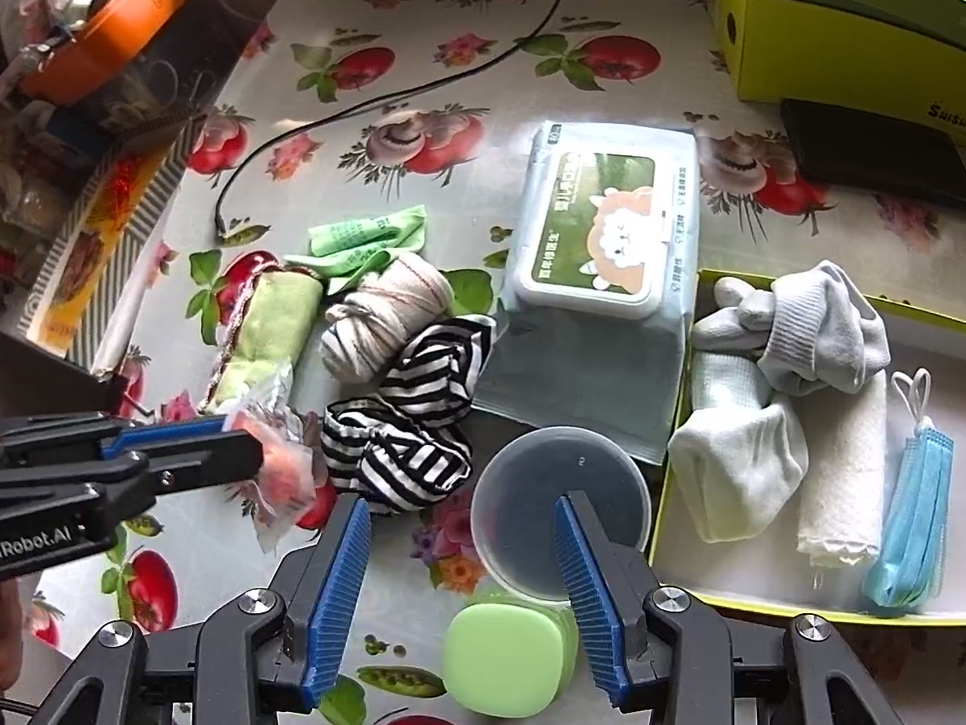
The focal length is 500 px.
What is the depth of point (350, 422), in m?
0.267
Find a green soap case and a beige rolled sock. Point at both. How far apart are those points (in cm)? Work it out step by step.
Green soap case: pixel (511, 660), depth ≈ 16.8 cm
Beige rolled sock: pixel (383, 314), depth ≈ 26.0 cm
Difference in the image plane ≈ 15.5 cm
Depth difference = 26.0 − 16.8 = 9.2 cm
Distance = √(difference in the image plane² + depth difference²) = √(15.5² + 9.2²) = 18.0 cm
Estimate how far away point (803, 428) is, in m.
0.190
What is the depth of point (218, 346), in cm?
35.4
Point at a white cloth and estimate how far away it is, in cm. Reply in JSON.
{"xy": [845, 467], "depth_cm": 17.1}
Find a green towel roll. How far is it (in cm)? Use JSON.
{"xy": [270, 338], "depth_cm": 29.6}
